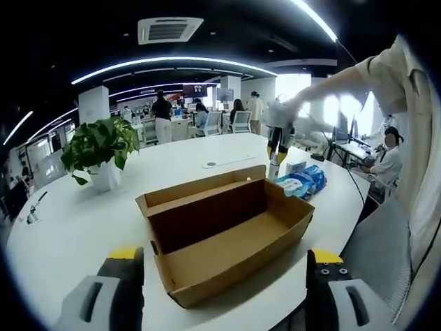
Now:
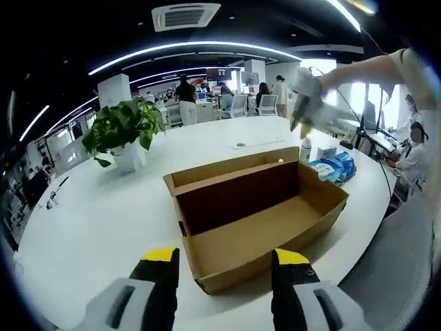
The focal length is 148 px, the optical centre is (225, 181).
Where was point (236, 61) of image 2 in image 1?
[213, 77]
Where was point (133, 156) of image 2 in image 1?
[109, 176]
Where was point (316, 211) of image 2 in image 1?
[283, 225]
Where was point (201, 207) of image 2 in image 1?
[172, 227]
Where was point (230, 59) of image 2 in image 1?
[207, 75]
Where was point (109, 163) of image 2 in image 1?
[86, 181]
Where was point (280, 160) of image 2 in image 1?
[248, 178]
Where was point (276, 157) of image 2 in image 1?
[244, 176]
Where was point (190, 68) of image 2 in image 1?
[168, 84]
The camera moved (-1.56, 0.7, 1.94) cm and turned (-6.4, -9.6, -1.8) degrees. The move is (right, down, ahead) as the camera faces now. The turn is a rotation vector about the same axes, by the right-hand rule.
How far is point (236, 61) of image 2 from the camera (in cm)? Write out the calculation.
Same point in image 1: (213, 77)
Lens distortion: too large to triangulate
Estimated depth ≈ 461.5 cm
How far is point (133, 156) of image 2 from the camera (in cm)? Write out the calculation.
Same point in image 1: (109, 176)
Lens distortion: too large to triangulate
Estimated depth ≈ 48.8 cm
